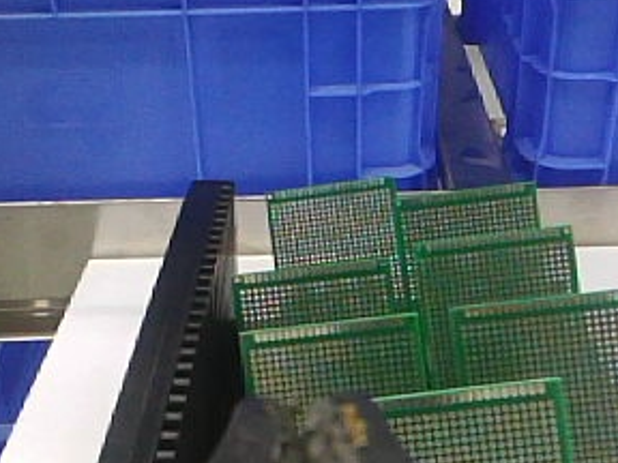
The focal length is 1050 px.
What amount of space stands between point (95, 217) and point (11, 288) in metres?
0.07

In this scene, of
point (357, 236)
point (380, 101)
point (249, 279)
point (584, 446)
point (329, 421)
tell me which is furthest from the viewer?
point (380, 101)

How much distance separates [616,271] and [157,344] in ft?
1.10

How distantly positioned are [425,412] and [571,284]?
0.12 metres

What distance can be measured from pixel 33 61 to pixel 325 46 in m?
0.16

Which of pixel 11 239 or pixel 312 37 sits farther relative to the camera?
pixel 11 239

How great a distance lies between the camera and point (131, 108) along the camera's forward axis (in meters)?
0.59

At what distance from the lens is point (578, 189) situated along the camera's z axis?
61.8cm

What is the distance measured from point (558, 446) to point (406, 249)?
15.6 cm

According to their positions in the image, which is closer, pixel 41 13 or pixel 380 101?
pixel 41 13

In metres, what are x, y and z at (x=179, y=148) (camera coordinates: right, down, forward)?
(-0.075, -0.048, 0.610)

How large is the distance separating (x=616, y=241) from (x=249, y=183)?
0.22 metres

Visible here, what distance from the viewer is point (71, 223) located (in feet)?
2.04

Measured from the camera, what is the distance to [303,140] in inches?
23.91

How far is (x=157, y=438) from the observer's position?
0.30 meters

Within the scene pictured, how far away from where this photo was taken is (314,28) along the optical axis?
0.57m

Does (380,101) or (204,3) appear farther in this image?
(380,101)

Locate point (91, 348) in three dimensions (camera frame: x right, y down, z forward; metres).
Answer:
(-0.110, 0.059, 0.532)

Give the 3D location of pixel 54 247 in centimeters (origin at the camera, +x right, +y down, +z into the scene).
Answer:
(-15.3, 1.0, 63.0)

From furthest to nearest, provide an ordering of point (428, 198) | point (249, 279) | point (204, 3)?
point (204, 3) > point (428, 198) > point (249, 279)

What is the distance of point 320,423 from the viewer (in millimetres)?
117

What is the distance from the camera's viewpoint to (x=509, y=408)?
1.000 feet

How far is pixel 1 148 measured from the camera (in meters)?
0.61
